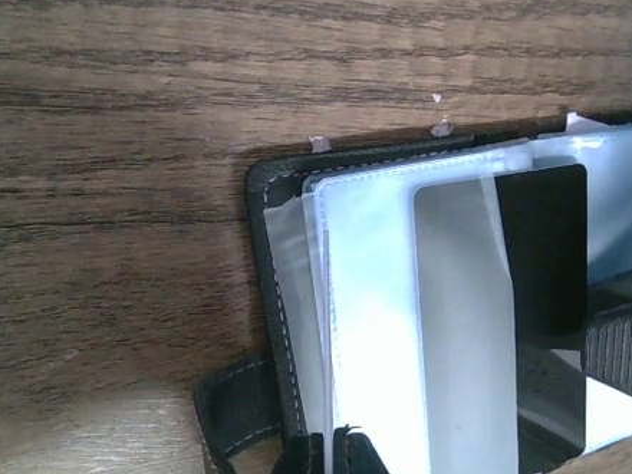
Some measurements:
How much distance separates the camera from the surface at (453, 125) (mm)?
About 141 mm.

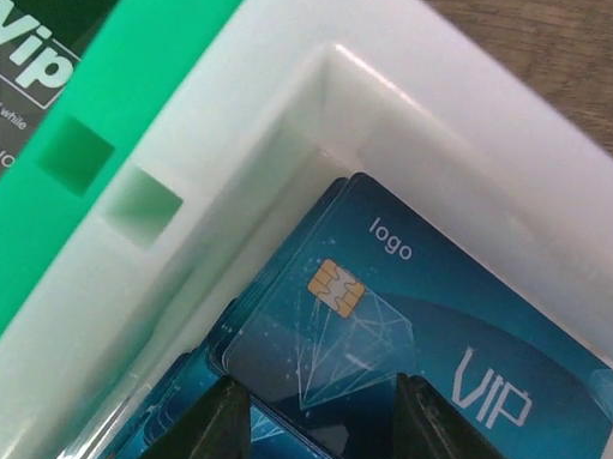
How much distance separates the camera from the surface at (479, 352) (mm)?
About 97 mm.

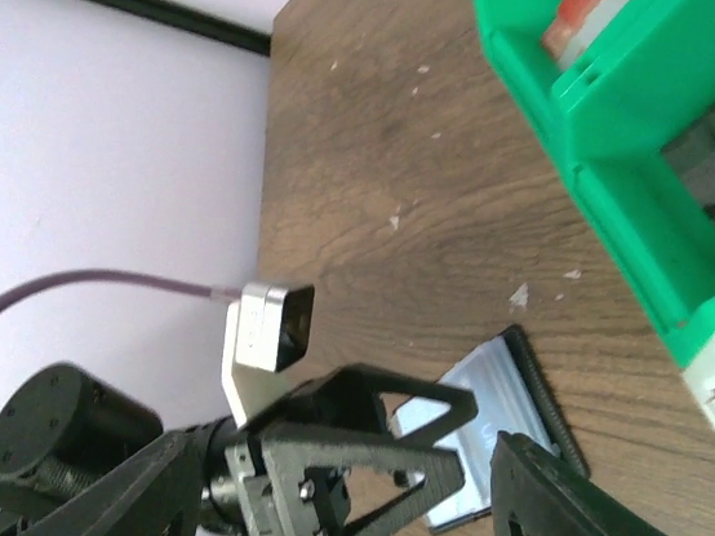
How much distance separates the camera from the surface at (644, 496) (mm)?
About 267 mm.

